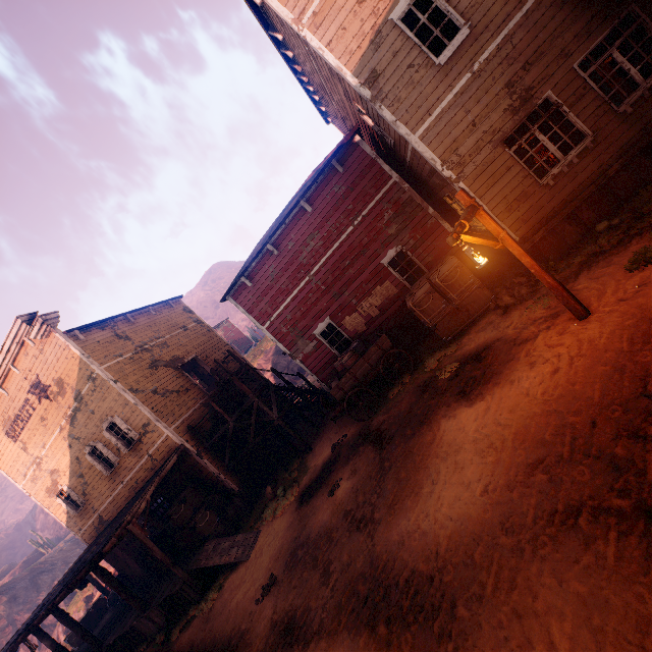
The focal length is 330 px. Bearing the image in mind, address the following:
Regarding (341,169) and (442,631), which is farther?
(341,169)

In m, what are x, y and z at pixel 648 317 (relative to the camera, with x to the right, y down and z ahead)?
(4.98, -0.13, 5.03)

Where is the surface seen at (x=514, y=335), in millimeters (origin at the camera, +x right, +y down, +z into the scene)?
(4481, 229, 7730)

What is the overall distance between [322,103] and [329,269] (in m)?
9.03

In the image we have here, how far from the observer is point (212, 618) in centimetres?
937

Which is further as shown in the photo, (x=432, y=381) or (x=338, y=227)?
(x=338, y=227)

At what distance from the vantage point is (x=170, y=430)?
14258 millimetres

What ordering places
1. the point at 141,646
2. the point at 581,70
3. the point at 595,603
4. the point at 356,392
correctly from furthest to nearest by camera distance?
1. the point at 141,646
2. the point at 356,392
3. the point at 581,70
4. the point at 595,603

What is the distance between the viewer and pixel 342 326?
43.8 ft

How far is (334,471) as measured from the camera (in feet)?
33.7

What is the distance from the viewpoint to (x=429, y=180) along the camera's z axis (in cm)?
1082

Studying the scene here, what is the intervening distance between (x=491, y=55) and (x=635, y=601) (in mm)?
10081

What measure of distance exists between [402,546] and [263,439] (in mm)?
12773

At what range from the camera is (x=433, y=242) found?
1178 centimetres

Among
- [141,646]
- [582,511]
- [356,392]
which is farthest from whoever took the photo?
[141,646]

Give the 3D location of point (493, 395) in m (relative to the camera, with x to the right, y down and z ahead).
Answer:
(3.42, 1.42, 6.66)

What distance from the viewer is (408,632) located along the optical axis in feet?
14.3

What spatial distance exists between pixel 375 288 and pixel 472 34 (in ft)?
24.6

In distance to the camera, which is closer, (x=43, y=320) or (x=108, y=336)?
(x=43, y=320)

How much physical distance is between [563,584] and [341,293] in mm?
10535

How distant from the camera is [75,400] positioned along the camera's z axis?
14820 millimetres

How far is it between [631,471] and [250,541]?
11235 millimetres

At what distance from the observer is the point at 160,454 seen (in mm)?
14711
